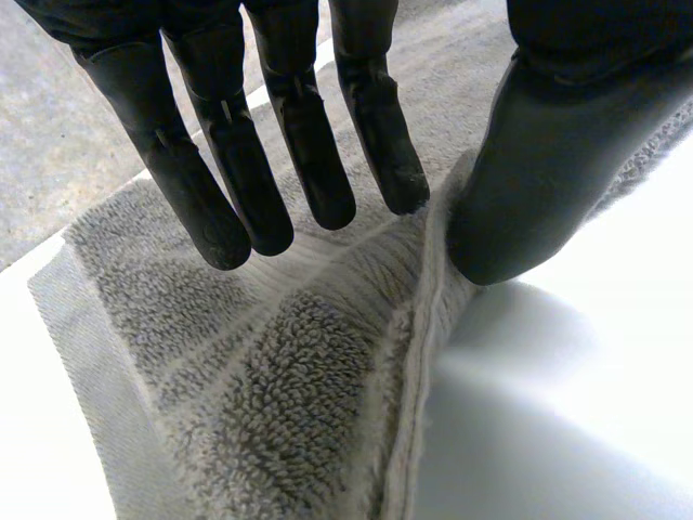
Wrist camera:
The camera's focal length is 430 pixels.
What's the as-the-crow-flies distance from the spot at <23, 236> to the spot at <52, 192> (cm)? Reply in plain English.
Answer:
Going straight from the spot at <23, 236> to the spot at <52, 192> covers 6.5 centimetres.
Estimate the camera's range to the spot at <22, 157>. (Unit: cm) Reply in plain English.
Answer:
From the lens, the spot at <22, 157> is about 51.0 centimetres away.
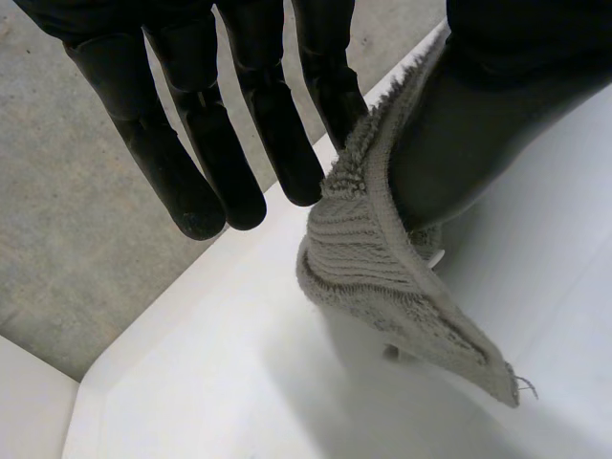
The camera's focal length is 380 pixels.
What's the as-the-crow-flies distance from the spot at <289, 212> to the spot at <16, 40> (cm)? Reply in plain English.
Answer:
Going straight from the spot at <289, 212> to the spot at <16, 40> covers 43.4 centimetres.
Estimate the camera's range to the spot at <194, 270>. (Unit: cm) Reply in plain English.
Answer:
From the lens, the spot at <194, 270> is about 61.7 centimetres away.
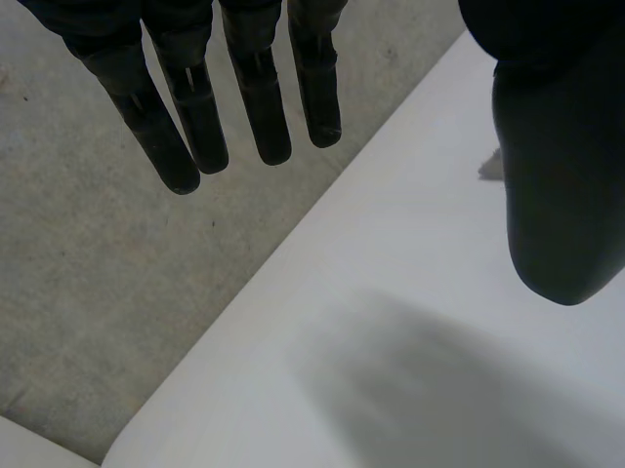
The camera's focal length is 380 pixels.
What's the as-the-crow-flies distance from the spot at <168, 287> to the spot at <283, 346> (cm)? Reply in plain English.
Answer:
Going straight from the spot at <168, 287> to the spot at <283, 346> covers 24.9 centimetres.
Estimate the camera's range to the spot at <384, 348>. (Unit: cm) Reply in plain English.
Answer:
From the lens, the spot at <384, 348> is about 28.6 centimetres away.
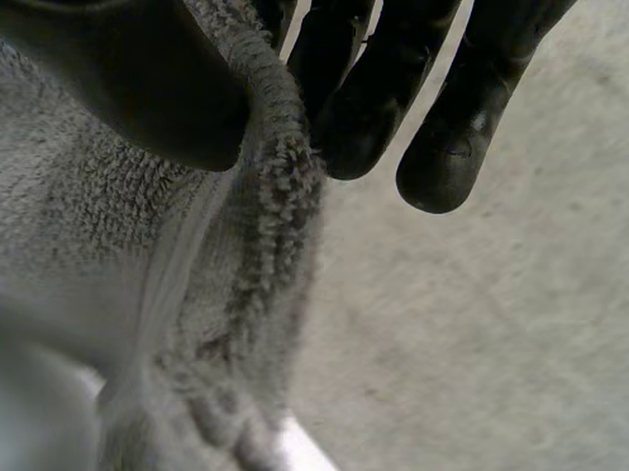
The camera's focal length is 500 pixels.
What's the as-the-crow-flies distance from the spot at <371, 280> to the spot at <411, 345> (cm)? Reply in plain English.
Answer:
Going straight from the spot at <371, 280> to the spot at <411, 345> covers 9.6 centimetres.
Estimate the camera's range to the spot at <623, 157>. (Unit: cm) Reply in plain English.
Answer:
From the lens, the spot at <623, 157> is about 58.2 centimetres away.
